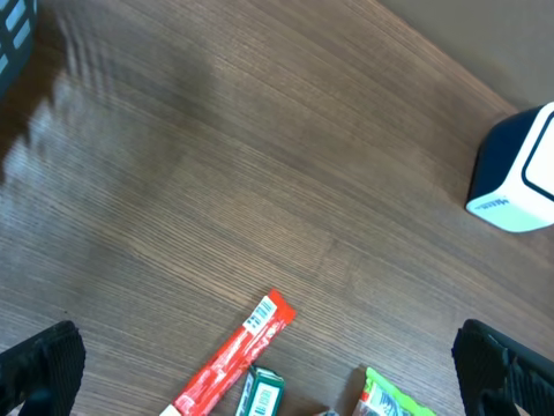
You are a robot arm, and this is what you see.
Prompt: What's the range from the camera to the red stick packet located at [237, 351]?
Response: 31.7 cm

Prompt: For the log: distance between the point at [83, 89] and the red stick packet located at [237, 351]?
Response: 25.7 cm

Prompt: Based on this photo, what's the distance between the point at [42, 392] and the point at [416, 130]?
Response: 42.9 cm

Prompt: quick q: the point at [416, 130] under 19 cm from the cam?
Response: no

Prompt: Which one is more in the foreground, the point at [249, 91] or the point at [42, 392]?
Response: the point at [42, 392]

